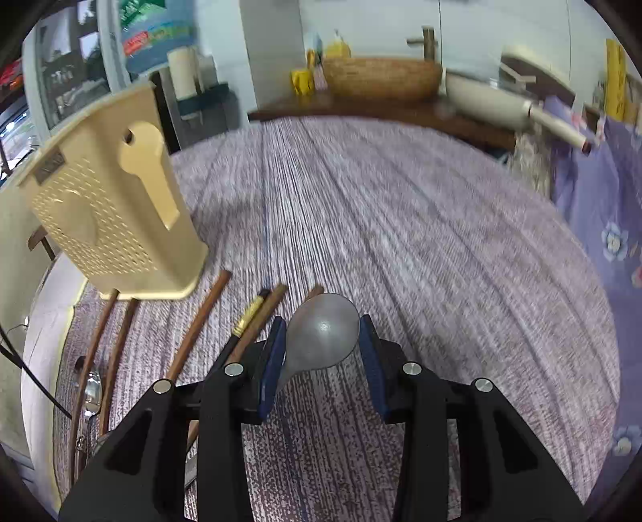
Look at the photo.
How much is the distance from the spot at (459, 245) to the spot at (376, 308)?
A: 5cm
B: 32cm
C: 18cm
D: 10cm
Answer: D
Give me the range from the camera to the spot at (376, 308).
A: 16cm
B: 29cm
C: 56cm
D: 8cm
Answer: A
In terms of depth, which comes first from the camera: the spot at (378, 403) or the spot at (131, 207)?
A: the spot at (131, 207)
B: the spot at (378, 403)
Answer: B
